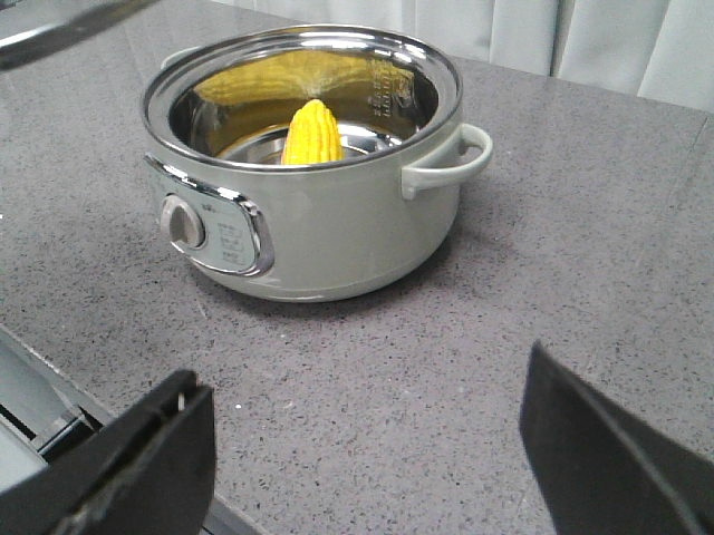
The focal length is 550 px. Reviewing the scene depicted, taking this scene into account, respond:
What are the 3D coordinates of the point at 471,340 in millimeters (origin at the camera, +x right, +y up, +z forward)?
(85, -62, 396)

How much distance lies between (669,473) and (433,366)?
313 millimetres

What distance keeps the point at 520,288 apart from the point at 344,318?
0.141 meters

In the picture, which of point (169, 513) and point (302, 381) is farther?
point (302, 381)

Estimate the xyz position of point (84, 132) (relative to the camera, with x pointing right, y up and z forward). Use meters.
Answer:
(-0.315, 0.143, 0.647)

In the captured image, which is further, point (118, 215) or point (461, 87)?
point (118, 215)

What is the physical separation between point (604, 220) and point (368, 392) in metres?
0.277

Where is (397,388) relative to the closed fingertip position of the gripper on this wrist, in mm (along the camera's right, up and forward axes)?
(27, -58, 251)

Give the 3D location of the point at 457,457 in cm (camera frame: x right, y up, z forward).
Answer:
(6.3, -12.2, 33.1)

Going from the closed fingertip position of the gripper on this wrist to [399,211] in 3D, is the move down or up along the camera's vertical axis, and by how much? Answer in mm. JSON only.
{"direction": "up", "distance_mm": 61}

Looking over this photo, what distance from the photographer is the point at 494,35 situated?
722 mm

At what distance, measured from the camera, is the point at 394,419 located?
0.351m

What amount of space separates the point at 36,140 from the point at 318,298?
0.444 meters

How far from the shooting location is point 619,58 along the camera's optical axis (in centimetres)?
66.1

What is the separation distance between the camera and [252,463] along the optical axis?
333 mm

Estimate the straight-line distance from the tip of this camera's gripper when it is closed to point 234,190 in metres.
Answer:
0.247

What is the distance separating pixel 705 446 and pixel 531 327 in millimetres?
125

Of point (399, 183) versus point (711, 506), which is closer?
point (711, 506)

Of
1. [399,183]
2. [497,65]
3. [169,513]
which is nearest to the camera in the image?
[169,513]

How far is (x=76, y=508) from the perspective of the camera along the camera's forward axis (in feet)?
0.222

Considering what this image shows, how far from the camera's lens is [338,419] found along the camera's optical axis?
35.2 centimetres

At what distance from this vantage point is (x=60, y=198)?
54.8 cm

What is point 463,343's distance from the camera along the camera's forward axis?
15.51 inches

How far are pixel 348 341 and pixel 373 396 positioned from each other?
4.9cm

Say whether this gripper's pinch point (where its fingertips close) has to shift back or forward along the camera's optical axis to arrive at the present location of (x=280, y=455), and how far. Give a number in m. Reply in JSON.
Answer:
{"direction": "forward", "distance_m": 0.219}

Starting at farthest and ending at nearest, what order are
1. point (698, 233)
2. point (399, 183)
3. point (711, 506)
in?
1. point (698, 233)
2. point (399, 183)
3. point (711, 506)

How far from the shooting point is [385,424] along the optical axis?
1.145ft
